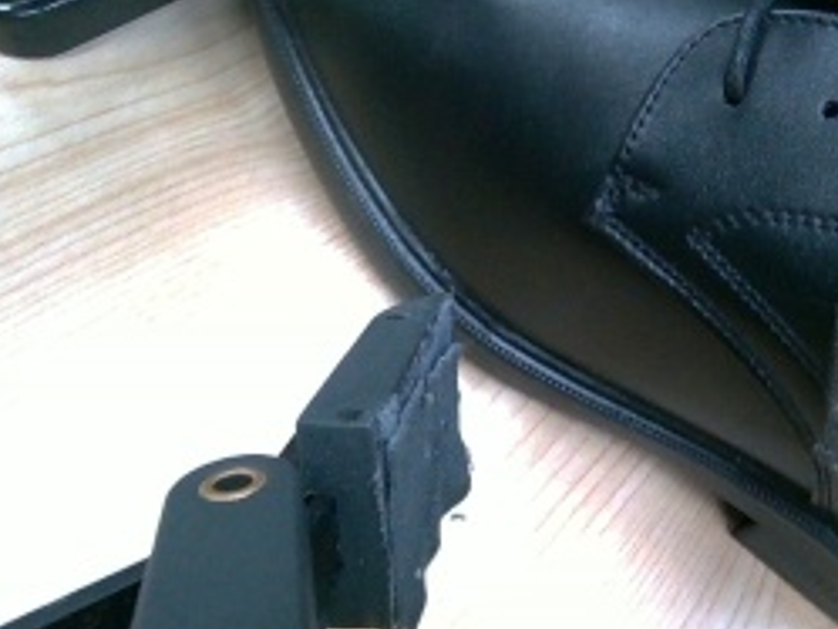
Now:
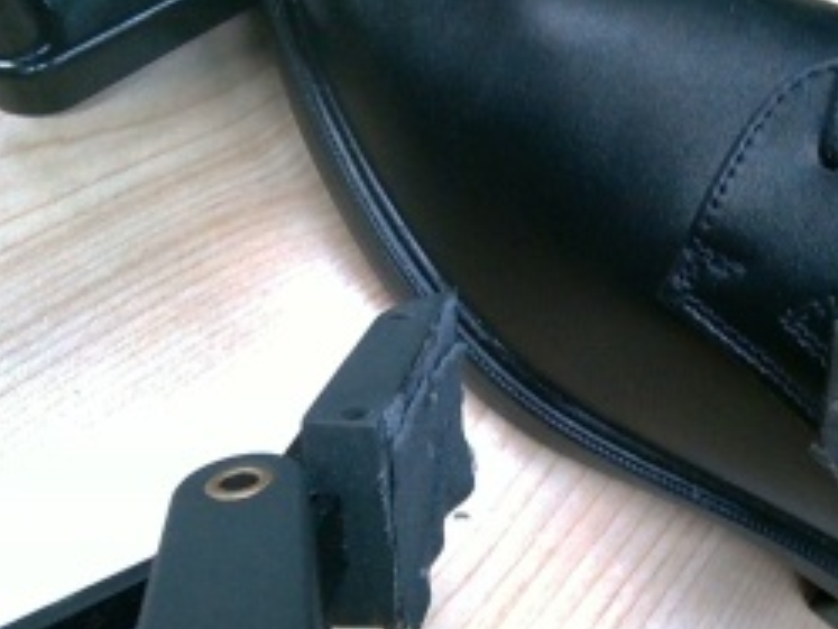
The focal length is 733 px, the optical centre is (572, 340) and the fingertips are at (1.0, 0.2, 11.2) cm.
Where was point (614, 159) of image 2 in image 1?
[550, 101]
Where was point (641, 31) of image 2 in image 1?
out of view
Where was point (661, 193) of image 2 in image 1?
[589, 129]
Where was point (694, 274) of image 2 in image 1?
[616, 198]
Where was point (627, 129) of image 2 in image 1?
[562, 74]
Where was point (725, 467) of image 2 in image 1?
[653, 391]
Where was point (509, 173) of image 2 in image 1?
[460, 116]
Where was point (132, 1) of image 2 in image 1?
out of view
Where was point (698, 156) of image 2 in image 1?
[622, 96]
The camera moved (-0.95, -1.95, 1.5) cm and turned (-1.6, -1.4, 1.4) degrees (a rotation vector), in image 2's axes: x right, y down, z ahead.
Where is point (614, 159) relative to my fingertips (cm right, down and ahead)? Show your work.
Match in image 1: (550, 101)
Lens distortion: small
Without the rotation = (550, 101) rotated by (1.6, 1.4, -1.4) degrees = (562, 79)
Parallax in y = 79 - 159 = -80 px
Pixels from centre = 79 - 340 = -261 px
Depth = (focal length * move down - pixels from centre * move ahead) / parallax = (733 * (-1.95) - (-261) * 1.5) / (-80) = (-1429.35 - (-391.5)) / (-80) = -1037.85 / (-80) = 13.0 cm
Right of the camera = (x - centre x) * depth / focal length = (614 - 572) * 13.0 / 733 = 0.7 cm
Down from the camera = (y - centre y) * depth / focal length = (159 - 340) * 13.0 / 733 = -3.2 cm
From the fingertips = (right, down, depth) - fingertips = (0.7, -3.2, 13.0) - (1.0, 0.2, 11.2) = (-0.3, -3.4, 1.8) cm
Is that point where the fingertips would close? no
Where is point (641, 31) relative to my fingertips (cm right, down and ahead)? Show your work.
Match in image 1: out of view, so can't triangulate
Depth by eye ≈ 12.9 cm
Right of the camera = (x - centre x) * depth / focal length = (641 - 572) * 12.9 / 733 = 1.2 cm
Down from the camera = (y - centre y) * depth / focal length = (31 - 340) * 12.9 / 733 = -5.4 cm
From the fingertips = (right, down, depth) - fingertips = (1.2, -5.4, 12.9) - (1.0, 0.2, 11.2) = (0.2, -5.6, 1.7) cm
Is that point where the fingertips would close? no
